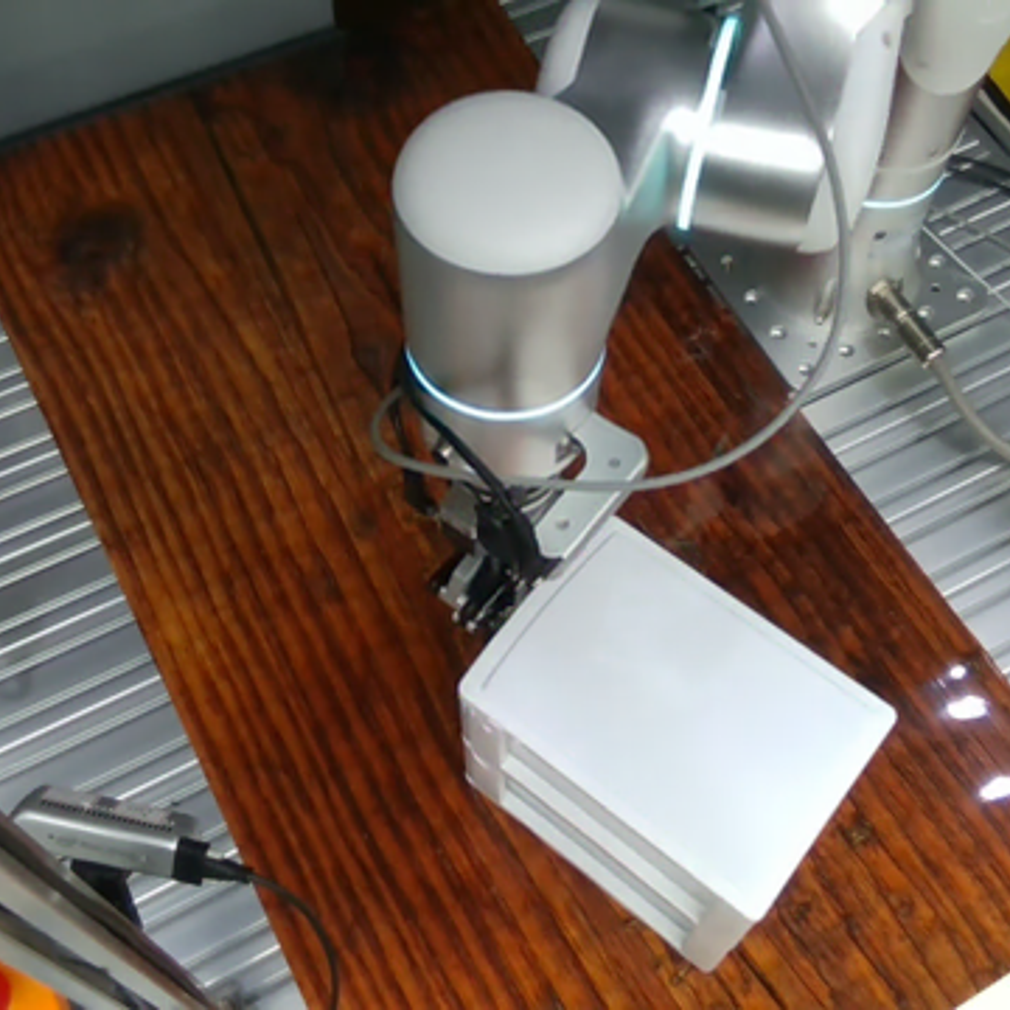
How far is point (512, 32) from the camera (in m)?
0.519
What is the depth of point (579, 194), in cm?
49.0
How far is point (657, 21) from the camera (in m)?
0.596
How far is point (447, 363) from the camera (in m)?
0.591
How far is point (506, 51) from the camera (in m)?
0.509
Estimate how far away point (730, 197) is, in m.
0.605
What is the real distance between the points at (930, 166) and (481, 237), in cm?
66.8
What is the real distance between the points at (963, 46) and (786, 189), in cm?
42.2
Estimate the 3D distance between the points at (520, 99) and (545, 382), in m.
0.141
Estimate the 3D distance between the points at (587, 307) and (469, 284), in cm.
5.6
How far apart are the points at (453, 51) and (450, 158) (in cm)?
5.4
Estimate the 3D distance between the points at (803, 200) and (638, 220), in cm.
9.0
